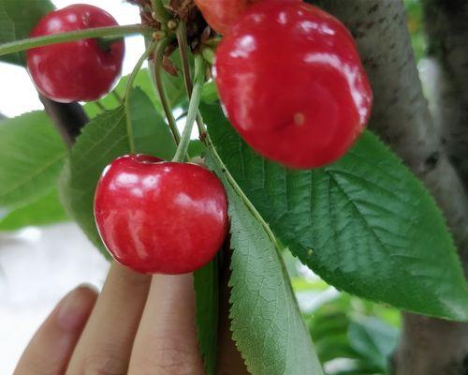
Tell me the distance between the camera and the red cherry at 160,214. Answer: 0.178 metres.
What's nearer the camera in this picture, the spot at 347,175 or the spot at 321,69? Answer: The spot at 321,69.
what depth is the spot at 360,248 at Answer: 0.201 metres.
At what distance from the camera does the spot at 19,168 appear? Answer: 0.265 metres.
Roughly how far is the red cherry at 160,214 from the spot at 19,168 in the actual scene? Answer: 0.097 metres.
